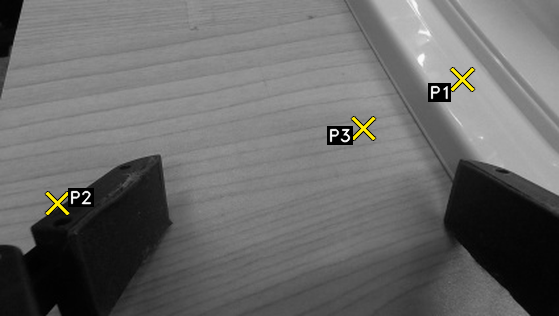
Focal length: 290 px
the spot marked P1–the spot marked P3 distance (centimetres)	4.8
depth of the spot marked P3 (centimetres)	11.3
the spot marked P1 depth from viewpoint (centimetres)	11.8
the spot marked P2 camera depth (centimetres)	9.9
